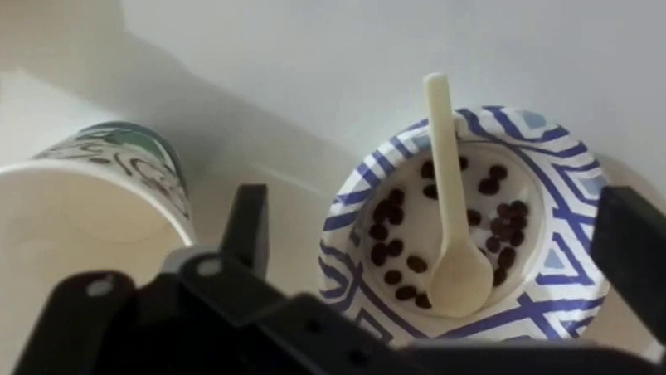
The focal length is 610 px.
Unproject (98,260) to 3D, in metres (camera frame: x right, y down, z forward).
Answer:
(-0.113, 0.035, 0.291)

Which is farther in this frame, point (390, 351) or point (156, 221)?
point (156, 221)

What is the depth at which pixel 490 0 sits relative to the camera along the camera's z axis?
29.2 centimetres

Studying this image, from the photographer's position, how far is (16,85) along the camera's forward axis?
0.883 ft

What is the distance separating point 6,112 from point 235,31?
0.365 ft

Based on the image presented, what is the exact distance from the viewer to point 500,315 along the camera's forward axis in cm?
33.4

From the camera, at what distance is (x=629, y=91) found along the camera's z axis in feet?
1.047

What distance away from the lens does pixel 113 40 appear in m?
0.269

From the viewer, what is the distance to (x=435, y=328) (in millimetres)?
333

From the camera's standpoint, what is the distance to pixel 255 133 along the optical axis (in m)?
0.295

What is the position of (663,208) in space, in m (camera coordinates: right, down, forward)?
(0.184, 0.011, 0.346)

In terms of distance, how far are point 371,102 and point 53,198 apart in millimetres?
154

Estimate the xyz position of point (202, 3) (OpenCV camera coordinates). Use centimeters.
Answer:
(-5.9, -8.4, 27.0)

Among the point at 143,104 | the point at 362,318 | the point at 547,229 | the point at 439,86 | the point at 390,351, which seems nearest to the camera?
the point at 390,351

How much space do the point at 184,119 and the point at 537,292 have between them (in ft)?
0.668

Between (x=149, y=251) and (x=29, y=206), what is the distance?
0.069 m

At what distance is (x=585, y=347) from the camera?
0.324 feet

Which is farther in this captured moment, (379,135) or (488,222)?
(488,222)

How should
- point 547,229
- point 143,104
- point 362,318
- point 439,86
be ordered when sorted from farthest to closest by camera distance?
1. point 547,229
2. point 362,318
3. point 143,104
4. point 439,86

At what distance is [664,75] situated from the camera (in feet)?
1.047

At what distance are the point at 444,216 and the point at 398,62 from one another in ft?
0.271

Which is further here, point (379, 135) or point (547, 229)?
point (547, 229)

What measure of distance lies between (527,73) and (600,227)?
0.165 metres
